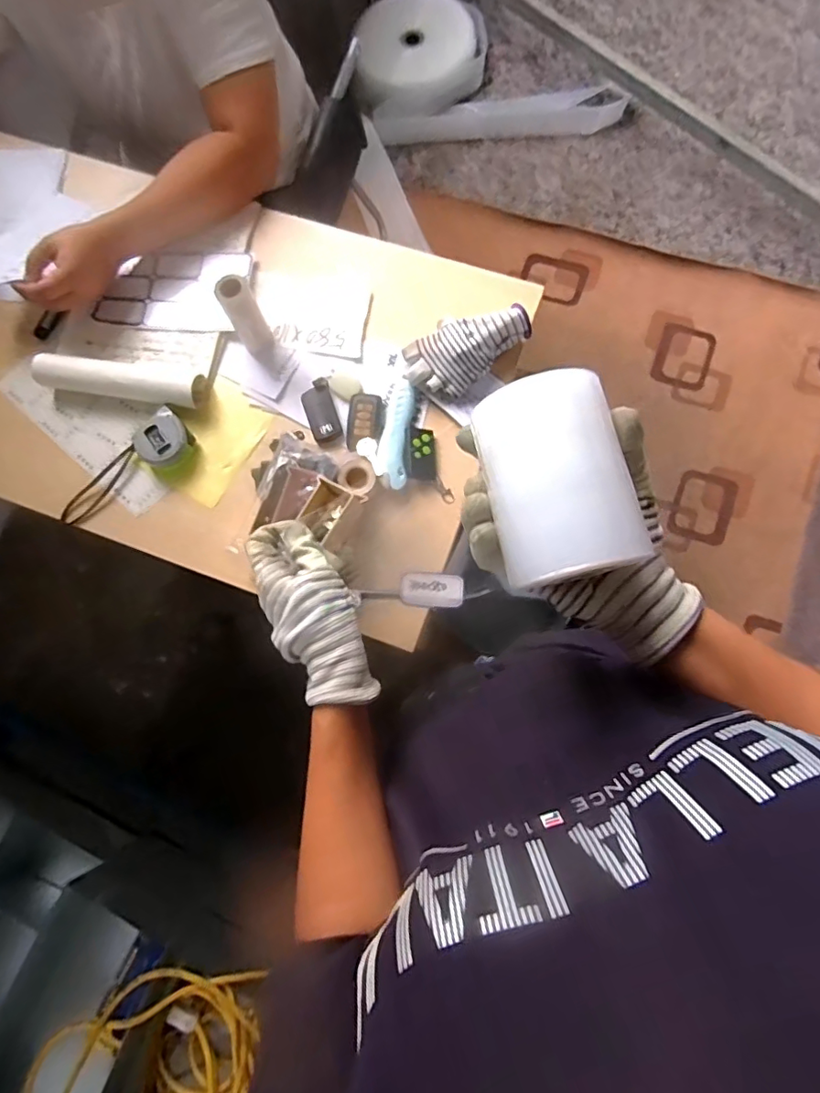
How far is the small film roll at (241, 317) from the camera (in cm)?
65.4
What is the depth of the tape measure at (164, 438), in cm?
67.3
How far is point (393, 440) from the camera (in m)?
0.654
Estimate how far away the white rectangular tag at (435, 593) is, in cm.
56.6
